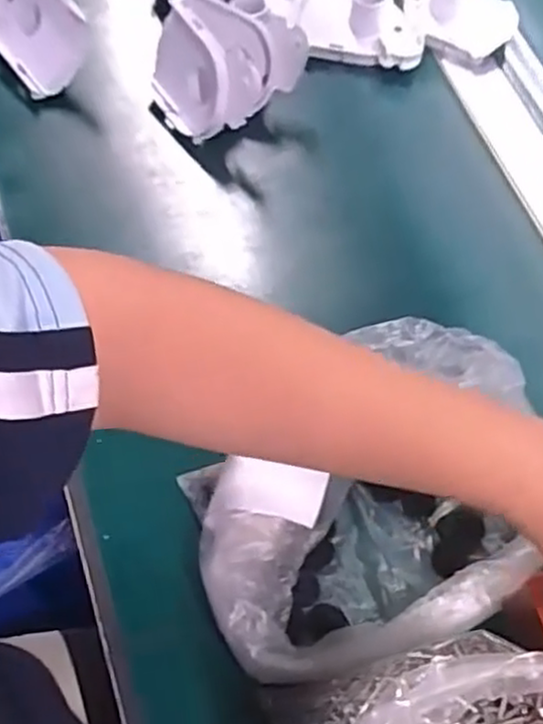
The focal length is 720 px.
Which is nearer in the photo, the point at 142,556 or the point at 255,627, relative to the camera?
the point at 255,627

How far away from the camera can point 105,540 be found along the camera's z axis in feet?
1.292

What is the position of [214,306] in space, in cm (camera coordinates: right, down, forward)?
(-2.3, -1.9, 30.8)

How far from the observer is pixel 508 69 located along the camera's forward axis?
0.585m

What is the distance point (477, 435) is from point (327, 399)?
0.205ft

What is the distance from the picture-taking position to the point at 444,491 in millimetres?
287

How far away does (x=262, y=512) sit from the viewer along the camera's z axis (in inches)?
14.18

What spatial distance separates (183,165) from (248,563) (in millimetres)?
315

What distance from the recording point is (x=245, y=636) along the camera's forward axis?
13.04 inches

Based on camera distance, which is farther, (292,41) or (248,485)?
(292,41)

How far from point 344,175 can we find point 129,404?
299 millimetres

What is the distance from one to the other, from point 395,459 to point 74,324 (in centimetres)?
13.7

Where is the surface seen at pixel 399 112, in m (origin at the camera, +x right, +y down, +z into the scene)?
(0.099, -0.180, 0.588)

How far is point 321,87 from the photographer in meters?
0.583

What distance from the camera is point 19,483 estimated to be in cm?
30.2

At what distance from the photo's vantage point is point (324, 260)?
0.510m

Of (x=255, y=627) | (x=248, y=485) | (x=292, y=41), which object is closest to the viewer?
(x=255, y=627)

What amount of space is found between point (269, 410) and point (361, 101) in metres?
0.354

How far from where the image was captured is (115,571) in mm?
387

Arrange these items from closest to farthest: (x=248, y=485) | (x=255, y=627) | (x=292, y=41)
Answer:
(x=255, y=627)
(x=248, y=485)
(x=292, y=41)

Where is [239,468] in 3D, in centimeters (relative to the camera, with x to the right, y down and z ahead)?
(-1.6, 6.0, 37.7)

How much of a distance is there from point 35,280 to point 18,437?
0.195 feet
